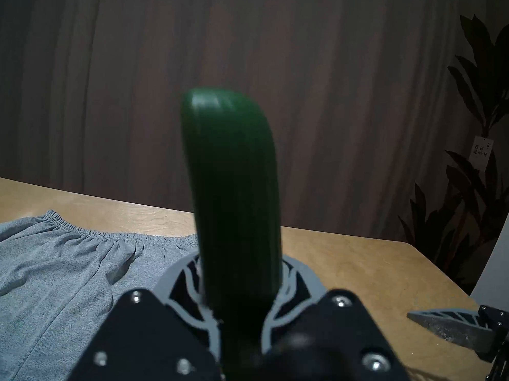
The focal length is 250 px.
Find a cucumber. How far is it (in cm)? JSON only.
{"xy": [234, 202], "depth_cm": 7.4}
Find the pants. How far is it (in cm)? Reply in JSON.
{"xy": [10, 280], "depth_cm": 21.8}
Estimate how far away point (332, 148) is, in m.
1.094
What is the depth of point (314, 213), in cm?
118.3
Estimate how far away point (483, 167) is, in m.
0.805
